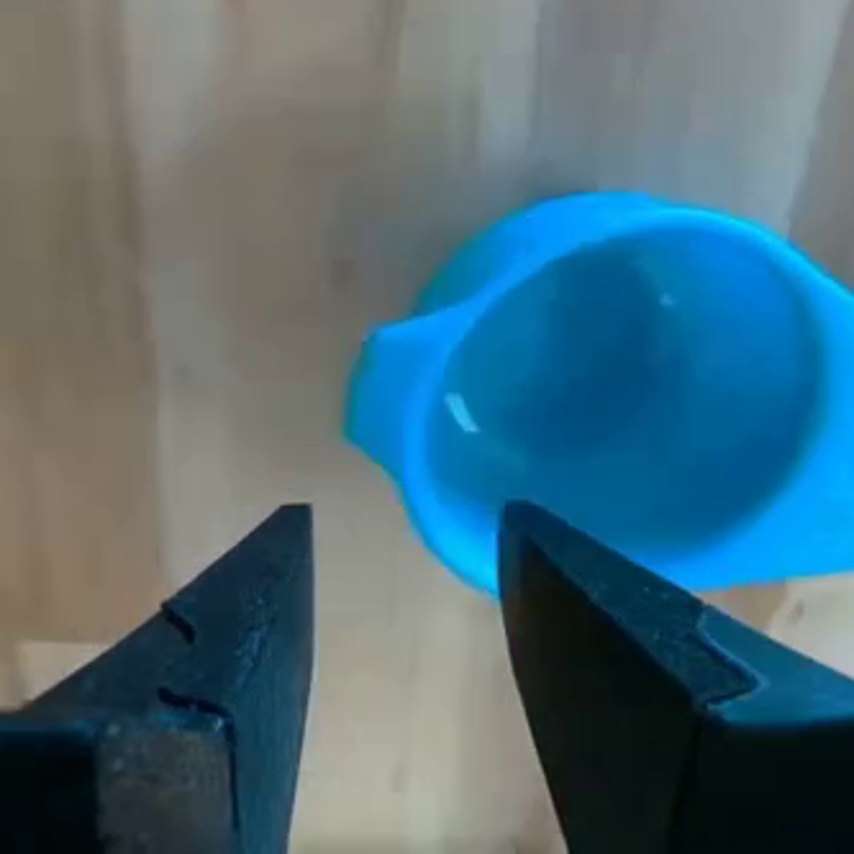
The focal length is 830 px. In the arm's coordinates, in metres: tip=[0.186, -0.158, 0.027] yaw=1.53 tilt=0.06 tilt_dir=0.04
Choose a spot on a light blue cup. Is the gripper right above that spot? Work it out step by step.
Light blue cup: at (637, 375)
Going straight down, the gripper lands at: (415, 519)
Offset right in the picture: about 0.038 m
Offset up in the picture: about 0.010 m
Picture right, in the arm's axes = (cos(yaw), sin(yaw)) = (cos(1.53), sin(1.53)) = (0.041, 0.999)
Picture up, in the arm's axes = (-sin(yaw), cos(yaw)) = (-0.999, 0.041)
Move = offset right * picture right + offset up * picture up = 0.038 * (0.041, 0.999) + 0.010 * (-0.999, 0.041) = (-0.008, 0.038) m
Target = tip + move = (0.186, -0.158) + (-0.008, 0.038) = (0.178, -0.120) m
Distance to move = sqrt((-0.008)^2 + 0.038^2) = 0.039 m
Lined up (within 0.02 m)? 0.039 >= 0.02, so no
